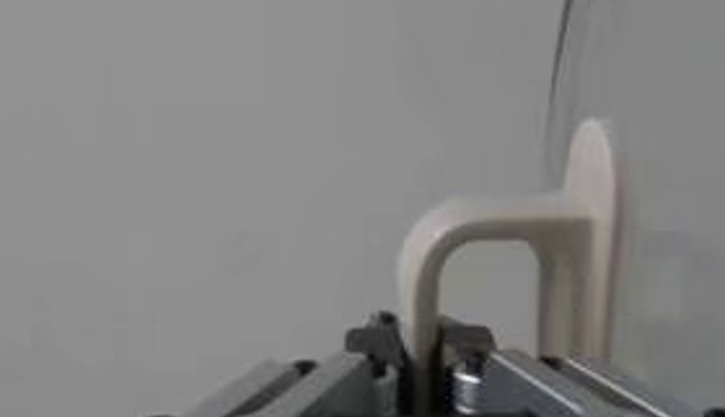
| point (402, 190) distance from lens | 23 inches |
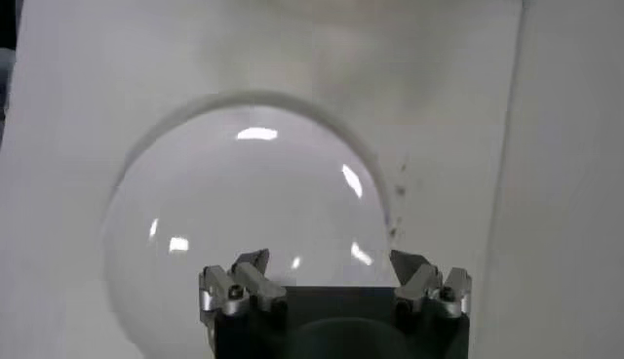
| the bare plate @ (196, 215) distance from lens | 14 inches |
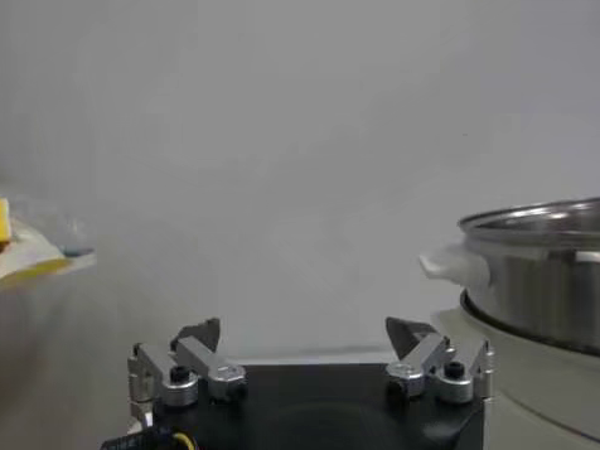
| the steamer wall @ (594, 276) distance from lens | 10 inches |
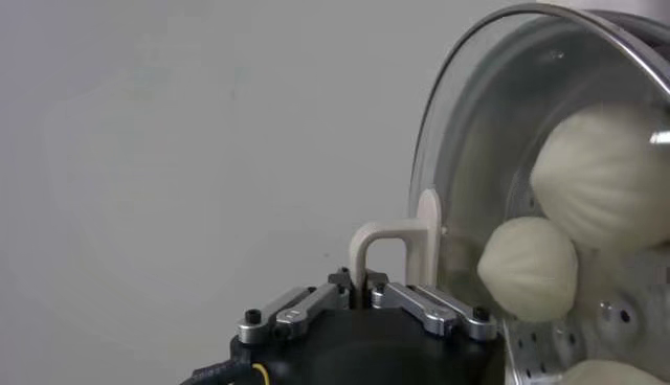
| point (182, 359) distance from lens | 20 inches |
